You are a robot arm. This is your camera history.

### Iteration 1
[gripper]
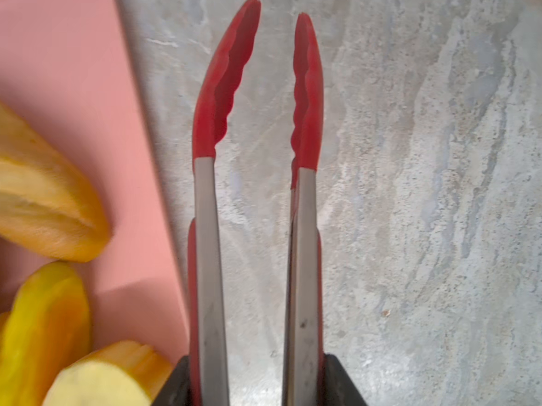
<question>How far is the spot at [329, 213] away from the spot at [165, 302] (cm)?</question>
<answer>~13.9 cm.</answer>
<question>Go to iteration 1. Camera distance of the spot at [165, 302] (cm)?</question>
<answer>~23.5 cm.</answer>

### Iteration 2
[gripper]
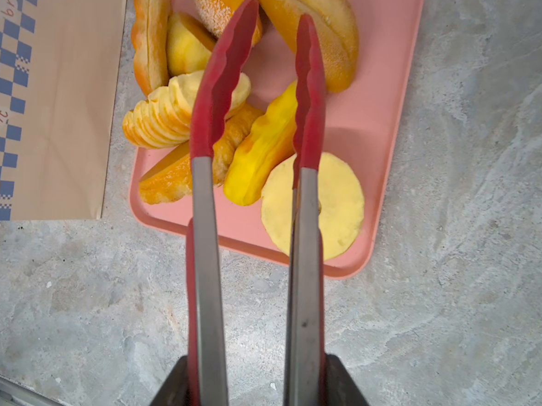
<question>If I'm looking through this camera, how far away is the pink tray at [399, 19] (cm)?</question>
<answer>~29.5 cm.</answer>
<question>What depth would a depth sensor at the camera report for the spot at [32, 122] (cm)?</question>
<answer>~26.3 cm.</answer>

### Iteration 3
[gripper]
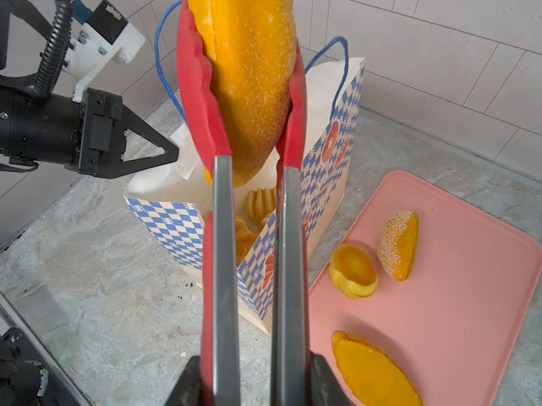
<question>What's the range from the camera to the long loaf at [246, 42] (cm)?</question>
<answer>~10.5 cm.</answer>
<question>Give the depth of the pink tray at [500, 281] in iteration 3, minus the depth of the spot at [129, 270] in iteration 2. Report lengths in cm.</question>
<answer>15.0 cm.</answer>
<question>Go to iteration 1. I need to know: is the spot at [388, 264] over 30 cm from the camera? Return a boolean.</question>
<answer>False</answer>
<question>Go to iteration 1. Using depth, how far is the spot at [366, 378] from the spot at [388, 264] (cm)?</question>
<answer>~7.6 cm.</answer>
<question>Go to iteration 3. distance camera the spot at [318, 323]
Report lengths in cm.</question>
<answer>~49.3 cm.</answer>
